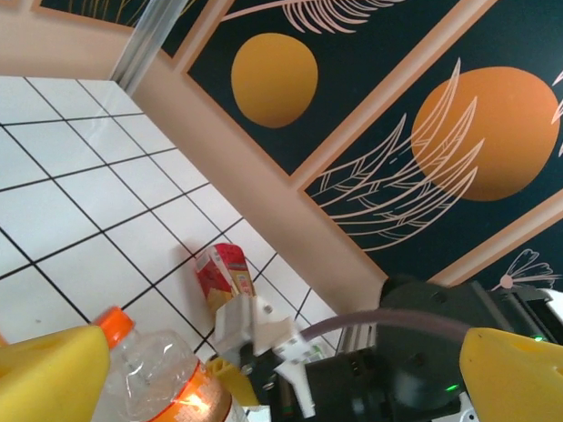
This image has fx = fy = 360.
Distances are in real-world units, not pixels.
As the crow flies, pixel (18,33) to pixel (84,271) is 38.5 cm.
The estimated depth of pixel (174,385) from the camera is 24.3 cm.
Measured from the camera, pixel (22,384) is 6.4 cm away.
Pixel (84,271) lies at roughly 42.3 cm from the camera.
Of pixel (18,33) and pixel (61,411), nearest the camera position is pixel (61,411).
